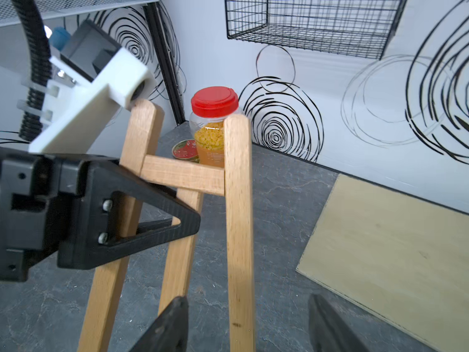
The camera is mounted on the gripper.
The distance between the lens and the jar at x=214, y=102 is eighteen inches.
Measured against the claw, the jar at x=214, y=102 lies left.
